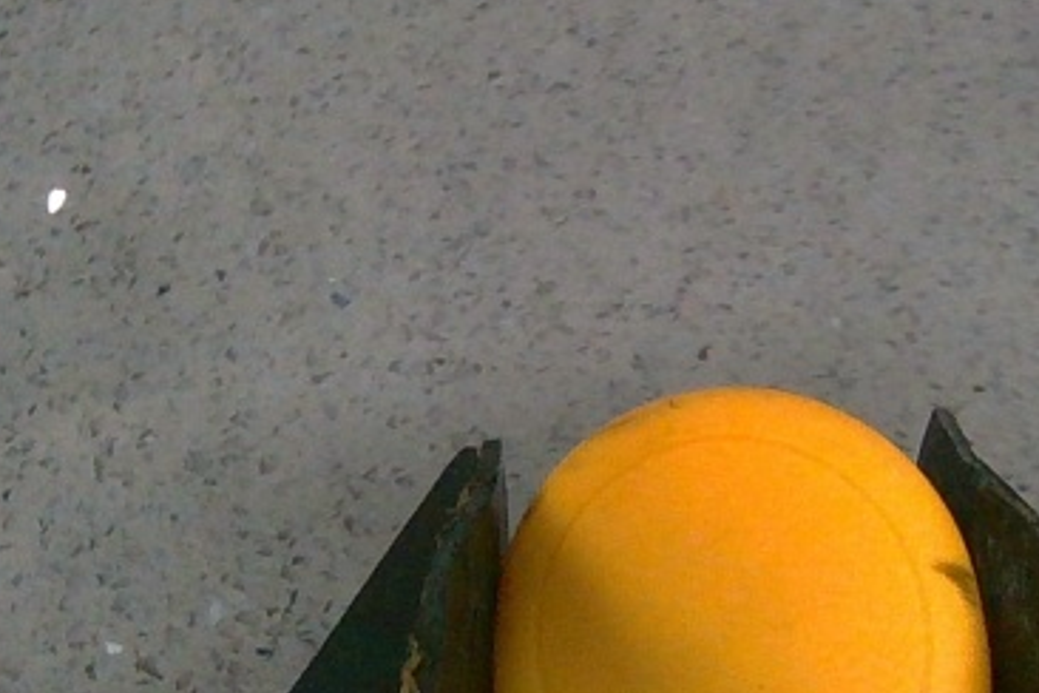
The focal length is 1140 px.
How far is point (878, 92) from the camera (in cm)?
25.8
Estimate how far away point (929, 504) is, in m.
0.084
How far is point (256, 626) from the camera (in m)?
0.176
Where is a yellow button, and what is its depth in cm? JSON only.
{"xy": [745, 640], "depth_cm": 7.8}
